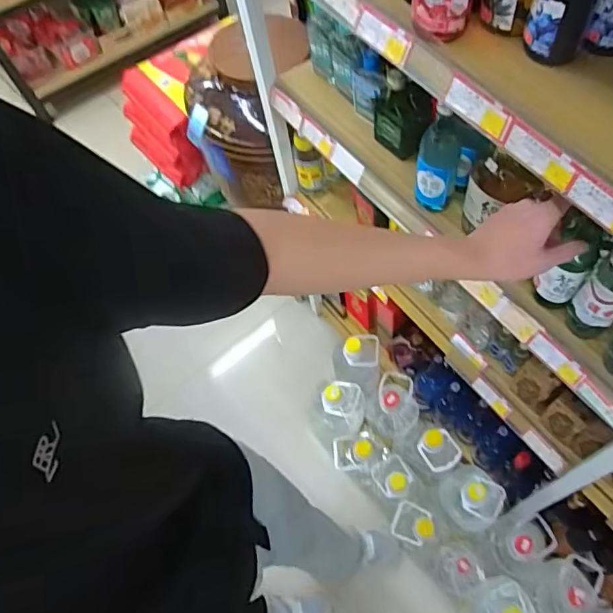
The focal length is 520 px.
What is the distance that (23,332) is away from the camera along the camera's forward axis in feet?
1.396

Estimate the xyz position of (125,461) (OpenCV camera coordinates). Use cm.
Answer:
(-14.0, 12.6, 46.2)

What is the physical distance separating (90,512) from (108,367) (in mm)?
113

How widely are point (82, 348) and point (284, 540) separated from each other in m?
0.677

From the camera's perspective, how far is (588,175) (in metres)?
0.473

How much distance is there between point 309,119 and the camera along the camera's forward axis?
38.85 inches

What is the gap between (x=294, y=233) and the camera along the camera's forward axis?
49.6 cm

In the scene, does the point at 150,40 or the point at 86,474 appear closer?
the point at 86,474

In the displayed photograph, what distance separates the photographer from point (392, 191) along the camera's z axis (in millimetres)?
882

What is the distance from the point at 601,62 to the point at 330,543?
3.758 ft

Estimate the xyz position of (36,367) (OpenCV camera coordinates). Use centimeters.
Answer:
(-19.8, 4.6, 44.3)

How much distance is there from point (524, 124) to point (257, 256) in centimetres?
32.3

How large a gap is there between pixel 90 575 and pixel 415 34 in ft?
2.020

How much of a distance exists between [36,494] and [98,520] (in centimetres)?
4.9

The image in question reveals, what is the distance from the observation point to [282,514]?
0.960 metres

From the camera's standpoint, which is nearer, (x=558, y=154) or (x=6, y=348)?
(x=6, y=348)

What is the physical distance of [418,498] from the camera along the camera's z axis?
1359mm

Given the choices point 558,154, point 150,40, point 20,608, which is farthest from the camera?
point 150,40

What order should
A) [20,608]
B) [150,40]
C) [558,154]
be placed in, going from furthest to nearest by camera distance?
[150,40], [558,154], [20,608]

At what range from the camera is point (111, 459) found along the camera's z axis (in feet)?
1.507

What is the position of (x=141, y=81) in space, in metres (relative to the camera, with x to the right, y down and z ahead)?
(-0.454, -0.659, 1.624)

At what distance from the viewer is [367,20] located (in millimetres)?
635

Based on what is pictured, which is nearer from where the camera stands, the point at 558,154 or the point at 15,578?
the point at 15,578
